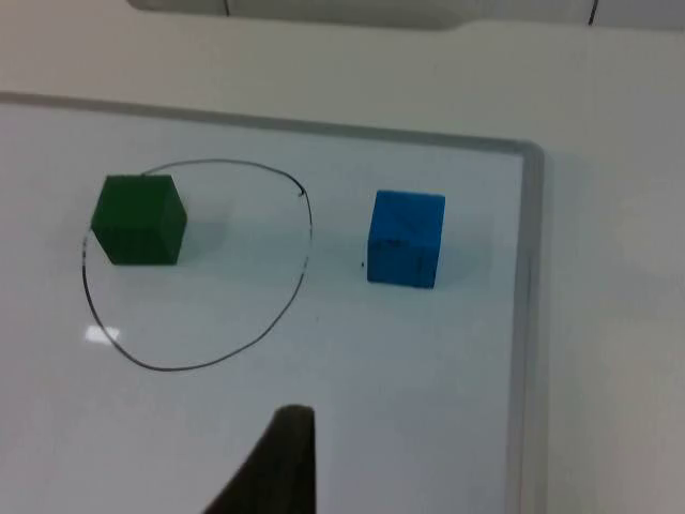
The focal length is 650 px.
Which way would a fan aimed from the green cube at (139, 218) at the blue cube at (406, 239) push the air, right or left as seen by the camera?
right
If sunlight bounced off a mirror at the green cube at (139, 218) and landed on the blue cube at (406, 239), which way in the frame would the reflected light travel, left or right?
right
